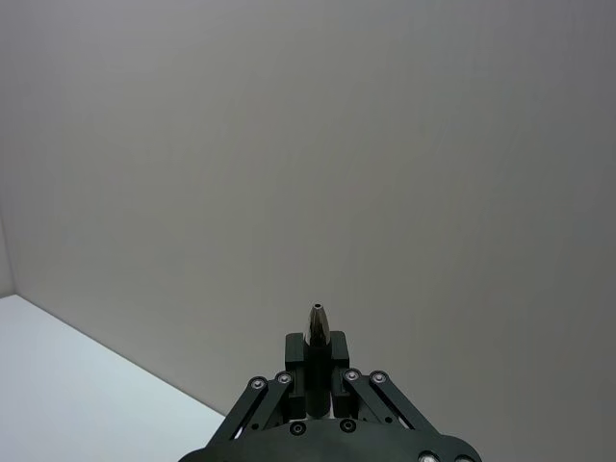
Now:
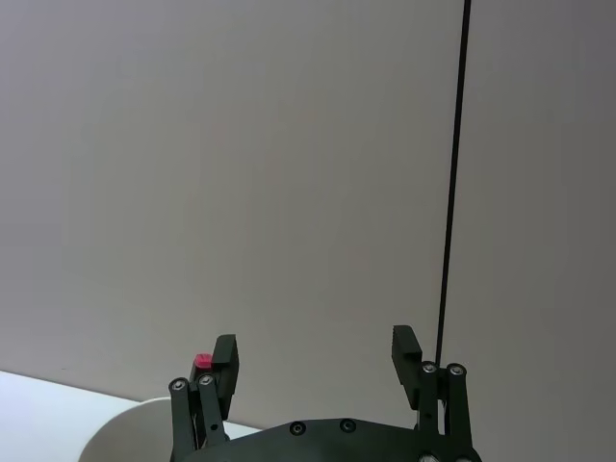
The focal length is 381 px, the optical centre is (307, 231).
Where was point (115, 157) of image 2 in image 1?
[286, 199]
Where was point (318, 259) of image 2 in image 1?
[510, 356]
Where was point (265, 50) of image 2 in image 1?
[492, 112]
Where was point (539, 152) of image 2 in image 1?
out of view
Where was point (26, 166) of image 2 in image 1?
[197, 194]
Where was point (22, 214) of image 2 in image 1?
[184, 236]
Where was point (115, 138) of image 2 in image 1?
[290, 181]
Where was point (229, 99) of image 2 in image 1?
[433, 160]
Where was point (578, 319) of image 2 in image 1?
out of view
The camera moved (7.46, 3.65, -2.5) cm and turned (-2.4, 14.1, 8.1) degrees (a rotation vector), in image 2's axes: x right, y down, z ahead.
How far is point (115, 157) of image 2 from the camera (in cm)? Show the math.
Match in image 1: (286, 199)
Lens distortion: small
Corrected for the turn = (286, 199) rotated by (2.4, -14.1, -8.1) degrees = (183, 191)
Shift in x = 183 - 115 = 68 px
Pixels from centre = 183 - 307 = -124 px
Depth = (focal length · move right - pixels from centre · move ahead) / shift = (381 · 7.46 - (-124) · (-2.5)) / 68 = (2842.26 - 310) / 68 = 2532.26 / 68 = 37.2 cm
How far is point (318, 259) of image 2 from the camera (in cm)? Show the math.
Match in image 1: (510, 356)
Lens distortion: small
Corrected for the turn = (510, 356) rotated by (2.4, -14.1, -8.1) degrees = (413, 307)
Shift in x = 413 - 318 = 95 px
Pixels from centre = 413 - 307 = 106 px
Depth = (focal length · move right - pixels from centre · move ahead) / shift = (381 · 7.46 - 106 · (-2.5)) / 95 = (2842.26 - (-265)) / 95 = 3107.26 / 95 = 32.7 cm
